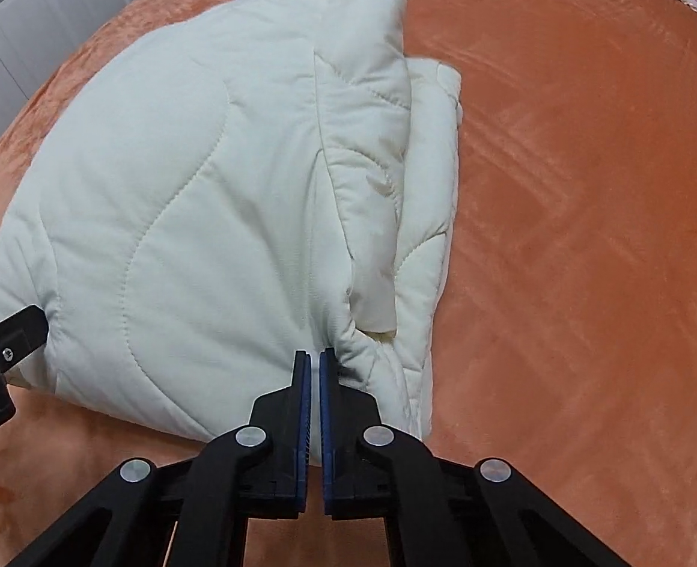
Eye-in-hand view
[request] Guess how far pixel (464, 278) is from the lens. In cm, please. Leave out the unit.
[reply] 21.1
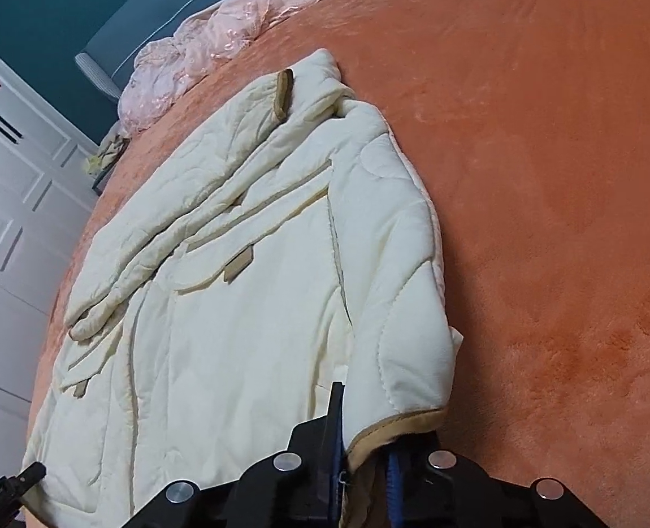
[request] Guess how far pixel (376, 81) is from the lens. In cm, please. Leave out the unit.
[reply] 33.2
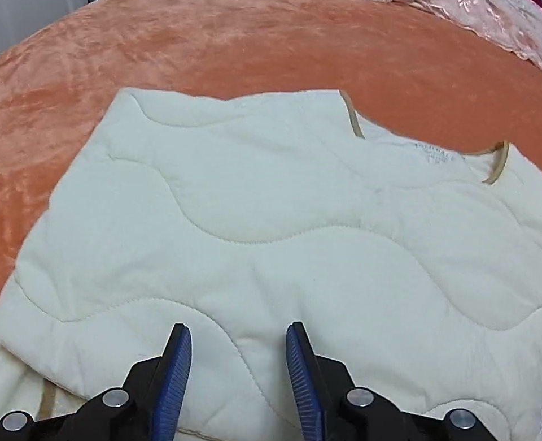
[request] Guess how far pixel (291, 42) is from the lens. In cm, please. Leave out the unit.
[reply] 45.2
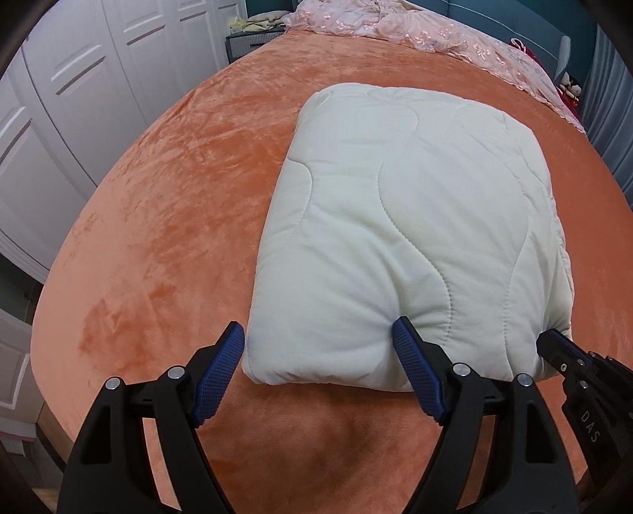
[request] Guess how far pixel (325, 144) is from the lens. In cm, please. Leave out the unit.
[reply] 16.4
